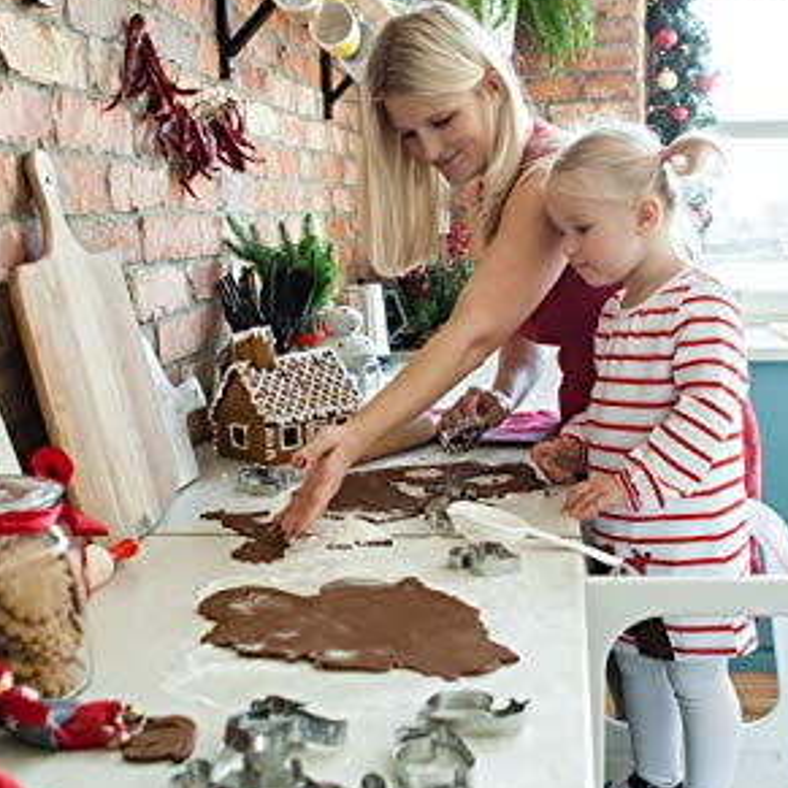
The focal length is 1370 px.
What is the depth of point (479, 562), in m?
1.456
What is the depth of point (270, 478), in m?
1.903
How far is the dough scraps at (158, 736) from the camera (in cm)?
96.6
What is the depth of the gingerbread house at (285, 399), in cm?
206.1
